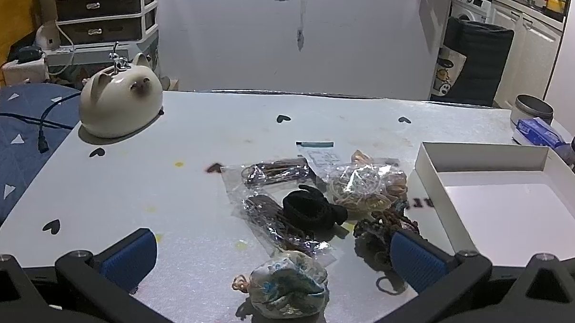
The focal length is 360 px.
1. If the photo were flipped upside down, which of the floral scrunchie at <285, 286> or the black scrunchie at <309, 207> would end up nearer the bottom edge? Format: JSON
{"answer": "the black scrunchie"}
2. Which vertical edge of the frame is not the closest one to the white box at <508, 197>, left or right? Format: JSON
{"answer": "left"}
